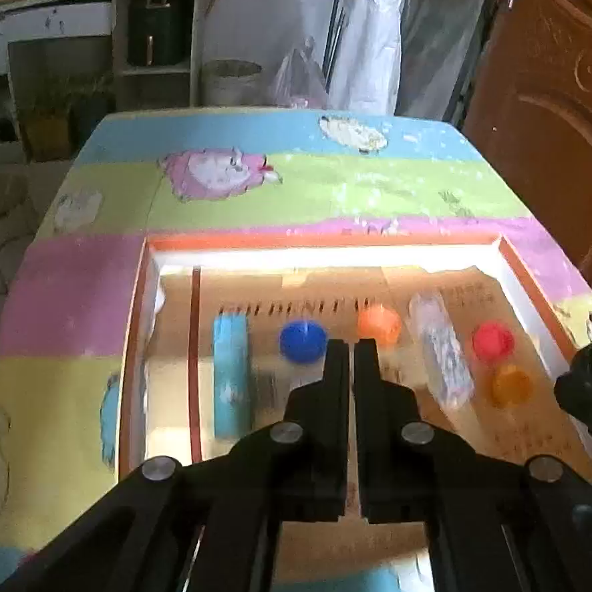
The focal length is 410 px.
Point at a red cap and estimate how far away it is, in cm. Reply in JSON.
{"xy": [494, 341], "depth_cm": 27.9}
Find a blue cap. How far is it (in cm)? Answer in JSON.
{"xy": [302, 341], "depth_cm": 24.8}
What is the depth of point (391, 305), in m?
0.306
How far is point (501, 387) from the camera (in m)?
0.251
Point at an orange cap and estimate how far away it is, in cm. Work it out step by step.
Pixel: (380, 323)
Edges: (357, 316), (400, 333)
Size in pixels = √((400 − 357)² + (333 − 316)²) = 46 px
Real size ≈ 3.1 cm
Distance = focal length × real size ÷ size in pixels = 410 × 3.1 ÷ 46 = 27.6 cm
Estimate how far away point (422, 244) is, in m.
0.335
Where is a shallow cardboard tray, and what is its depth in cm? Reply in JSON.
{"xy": [319, 240], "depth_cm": 30.9}
